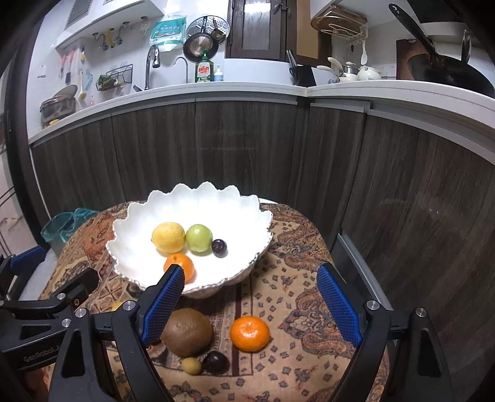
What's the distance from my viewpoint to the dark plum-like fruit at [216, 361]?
About 15.6 centimeters from the camera.
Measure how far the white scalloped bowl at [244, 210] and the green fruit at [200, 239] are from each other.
The distance is about 11.1 centimeters.
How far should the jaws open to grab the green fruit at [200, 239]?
Somewhere near 4.6 centimeters.
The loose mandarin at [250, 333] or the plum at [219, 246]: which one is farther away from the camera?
The plum, I'd say.
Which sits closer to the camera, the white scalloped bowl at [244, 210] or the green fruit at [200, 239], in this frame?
Should be the green fruit.
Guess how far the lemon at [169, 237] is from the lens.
Somewhere near 28.6 centimeters.
